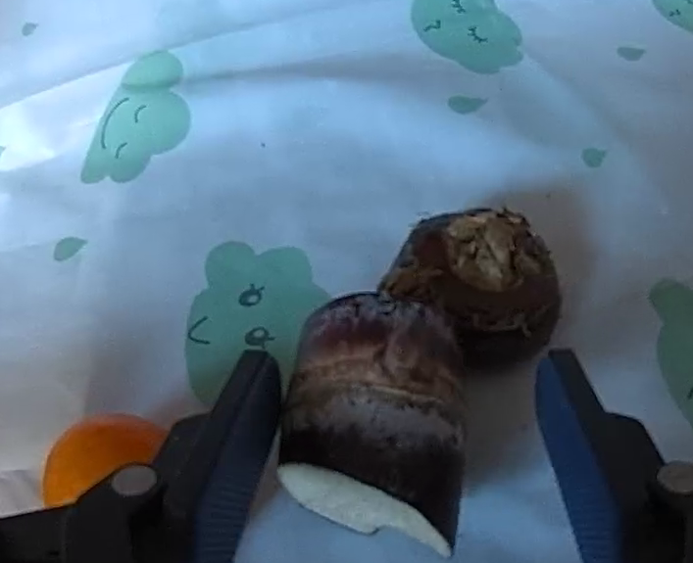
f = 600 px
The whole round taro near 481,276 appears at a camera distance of 0.133 m.
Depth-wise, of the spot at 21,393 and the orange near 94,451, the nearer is the orange near 94,451.
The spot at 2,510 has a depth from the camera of 0.138 m.
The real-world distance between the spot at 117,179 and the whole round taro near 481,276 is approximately 0.150 m.
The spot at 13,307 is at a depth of 0.184 m.
